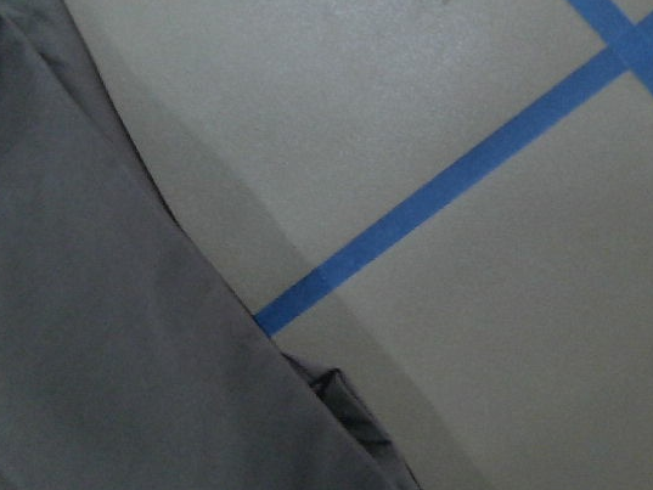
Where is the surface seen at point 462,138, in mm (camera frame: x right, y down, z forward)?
(46, -36, 190)

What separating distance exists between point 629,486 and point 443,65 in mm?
148

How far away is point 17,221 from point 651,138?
0.768ft

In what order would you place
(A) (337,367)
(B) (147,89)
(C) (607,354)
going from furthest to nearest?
(B) (147,89), (A) (337,367), (C) (607,354)

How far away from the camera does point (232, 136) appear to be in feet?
0.695

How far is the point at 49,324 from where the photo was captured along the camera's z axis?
8.71 inches

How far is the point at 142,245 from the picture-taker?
216 millimetres

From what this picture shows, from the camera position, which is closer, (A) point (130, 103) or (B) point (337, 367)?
(B) point (337, 367)

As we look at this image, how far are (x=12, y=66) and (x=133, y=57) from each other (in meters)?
0.051

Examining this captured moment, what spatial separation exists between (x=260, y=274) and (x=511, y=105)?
105 mm

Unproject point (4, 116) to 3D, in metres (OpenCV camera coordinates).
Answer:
(-0.131, -0.053, 0.231)

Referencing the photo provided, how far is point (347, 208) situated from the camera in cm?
19.8

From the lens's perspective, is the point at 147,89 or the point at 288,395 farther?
the point at 147,89

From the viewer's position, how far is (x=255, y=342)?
0.201 meters

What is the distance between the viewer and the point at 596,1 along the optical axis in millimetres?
182

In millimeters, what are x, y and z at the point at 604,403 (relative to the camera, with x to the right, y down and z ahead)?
(87, 49, 173)

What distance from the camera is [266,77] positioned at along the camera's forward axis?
0.210 m

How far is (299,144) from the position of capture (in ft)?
0.671

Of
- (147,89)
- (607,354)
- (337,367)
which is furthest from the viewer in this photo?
(147,89)

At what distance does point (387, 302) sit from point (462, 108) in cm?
7.1

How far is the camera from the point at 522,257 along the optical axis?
7.18 inches

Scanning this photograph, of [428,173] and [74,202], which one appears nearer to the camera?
[428,173]

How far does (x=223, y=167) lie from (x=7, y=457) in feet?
0.468
